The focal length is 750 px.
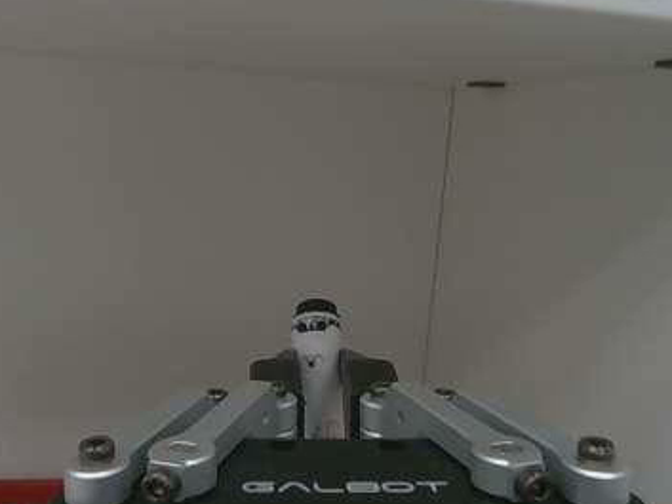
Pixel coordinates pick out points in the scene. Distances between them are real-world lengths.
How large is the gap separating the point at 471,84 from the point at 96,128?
18.2 cm

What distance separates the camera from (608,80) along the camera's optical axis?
256mm

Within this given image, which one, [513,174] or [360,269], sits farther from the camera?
[360,269]

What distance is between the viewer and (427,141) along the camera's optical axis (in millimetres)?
391

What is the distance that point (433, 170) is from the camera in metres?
0.394

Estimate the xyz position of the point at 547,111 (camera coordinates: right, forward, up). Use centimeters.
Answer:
(8.3, 29.7, 5.6)

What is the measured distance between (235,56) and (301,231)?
0.395 feet

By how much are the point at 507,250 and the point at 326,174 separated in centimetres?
10.4

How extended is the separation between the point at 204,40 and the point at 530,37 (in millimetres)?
109

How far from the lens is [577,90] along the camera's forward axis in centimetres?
27.5

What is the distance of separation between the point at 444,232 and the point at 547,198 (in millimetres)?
104

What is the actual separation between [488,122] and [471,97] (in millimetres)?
26

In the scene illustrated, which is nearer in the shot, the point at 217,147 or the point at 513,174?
the point at 513,174

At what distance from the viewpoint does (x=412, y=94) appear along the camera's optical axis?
383mm

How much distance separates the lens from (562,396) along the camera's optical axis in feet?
0.909

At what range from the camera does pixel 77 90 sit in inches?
13.66

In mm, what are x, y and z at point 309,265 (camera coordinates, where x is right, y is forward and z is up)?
(-14, 389, -6)

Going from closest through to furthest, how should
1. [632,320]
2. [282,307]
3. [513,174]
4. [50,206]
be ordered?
[632,320]
[513,174]
[50,206]
[282,307]

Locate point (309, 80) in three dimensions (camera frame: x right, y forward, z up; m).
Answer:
(-0.014, 0.371, 0.087)

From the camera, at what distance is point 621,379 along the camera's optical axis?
0.802 feet

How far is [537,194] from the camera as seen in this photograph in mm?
301

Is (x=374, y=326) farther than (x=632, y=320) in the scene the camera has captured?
Yes

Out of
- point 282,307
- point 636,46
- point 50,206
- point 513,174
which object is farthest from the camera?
point 282,307
